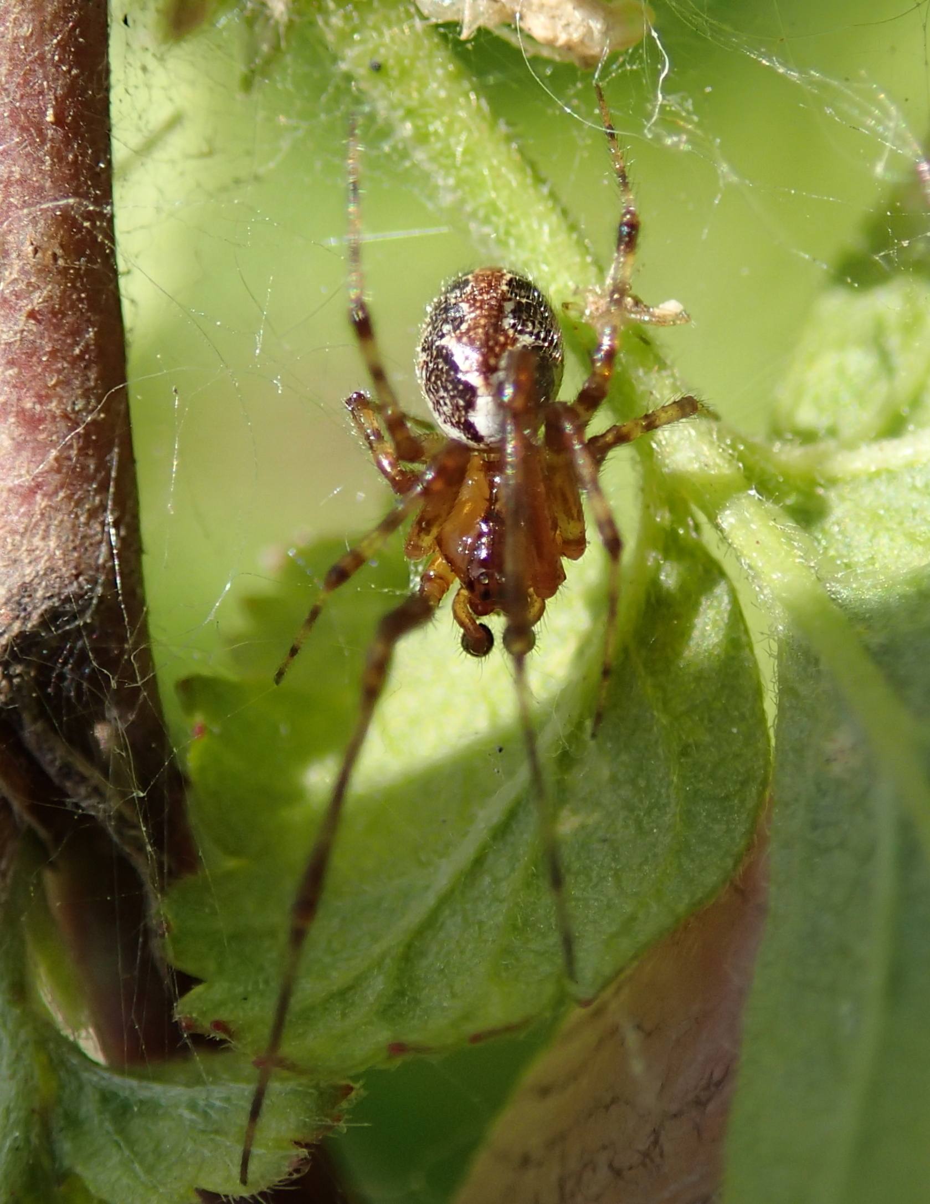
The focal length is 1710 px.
how long is the spider actually, not in the image
[millimetres] Leave out the unit.
=> 20
